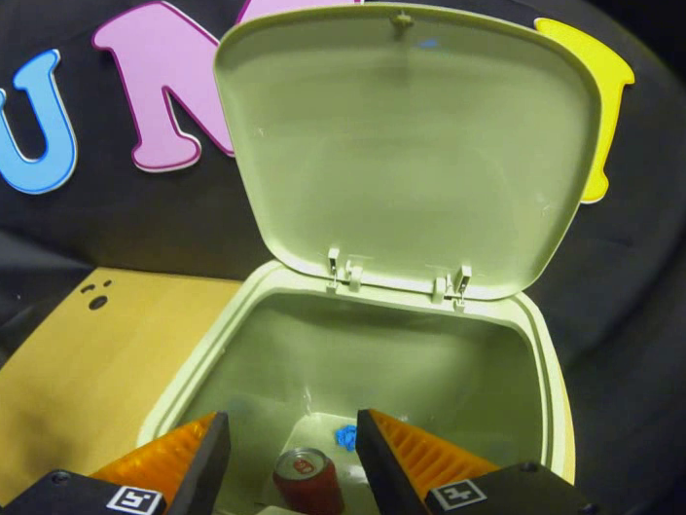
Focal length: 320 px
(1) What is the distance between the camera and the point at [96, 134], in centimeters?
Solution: Around 31.4 cm.
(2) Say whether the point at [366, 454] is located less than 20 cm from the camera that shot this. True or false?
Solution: true
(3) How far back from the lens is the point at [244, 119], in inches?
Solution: It's roughly 5.8 in from the lens.
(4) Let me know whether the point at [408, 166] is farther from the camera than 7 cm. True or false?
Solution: true
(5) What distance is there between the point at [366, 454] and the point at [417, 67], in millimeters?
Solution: Somewhere around 195 mm.
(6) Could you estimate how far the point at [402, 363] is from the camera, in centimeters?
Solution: I'd estimate 27.1 cm.
